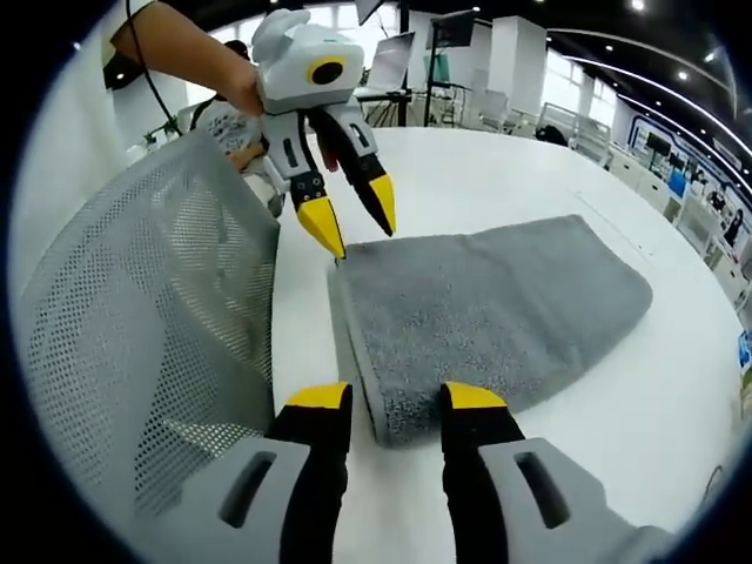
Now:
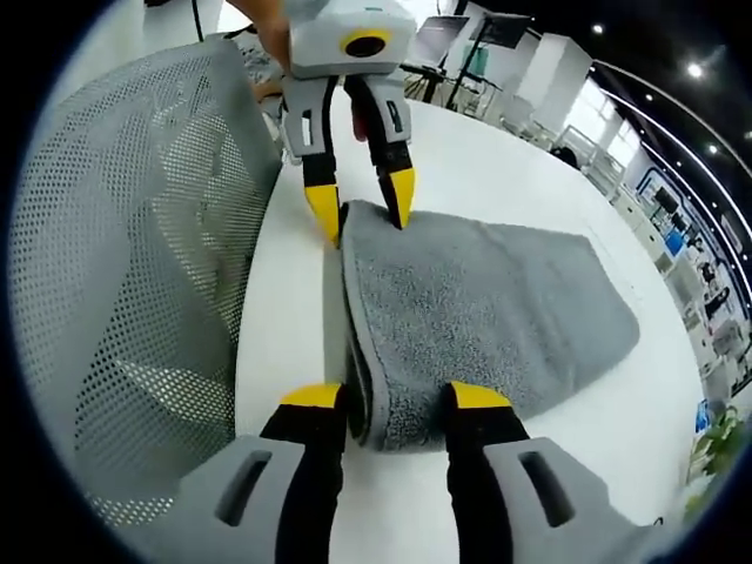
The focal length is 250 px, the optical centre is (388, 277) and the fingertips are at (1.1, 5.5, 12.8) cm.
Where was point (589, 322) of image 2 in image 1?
[590, 298]
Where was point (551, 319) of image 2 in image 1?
[547, 307]
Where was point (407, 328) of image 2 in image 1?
[405, 343]
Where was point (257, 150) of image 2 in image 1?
[253, 217]
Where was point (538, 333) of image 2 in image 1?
[534, 323]
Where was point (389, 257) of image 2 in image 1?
[382, 290]
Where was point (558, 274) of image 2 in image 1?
[549, 262]
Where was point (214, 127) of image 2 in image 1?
[209, 200]
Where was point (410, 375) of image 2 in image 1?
[412, 379]
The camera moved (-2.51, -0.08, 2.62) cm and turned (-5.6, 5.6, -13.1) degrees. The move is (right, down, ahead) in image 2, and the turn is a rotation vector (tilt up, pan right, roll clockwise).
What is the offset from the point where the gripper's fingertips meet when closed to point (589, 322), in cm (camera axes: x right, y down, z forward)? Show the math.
Same point in image 1: (590, 298)
Lens distortion: too large to triangulate
Depth ≈ 19.1 cm
Right of the camera ≈ 20.5 cm
Down from the camera ≈ 4.6 cm
Offset = (right, down, depth) - fingertips = (20.5, 4.6, 19.1) - (1.1, 5.5, 12.8) = (19.4, -0.9, 6.3) cm
Between the fingers? no
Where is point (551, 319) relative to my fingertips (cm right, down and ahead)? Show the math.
Same point in image 1: (547, 307)
Lens distortion: too large to triangulate
Depth ≈ 17.9 cm
Right of the camera ≈ 14.0 cm
Down from the camera ≈ 3.6 cm
Offset = (right, down, depth) - fingertips = (14.0, 3.6, 17.9) - (1.1, 5.5, 12.8) = (12.9, -1.9, 5.1) cm
Between the fingers? no
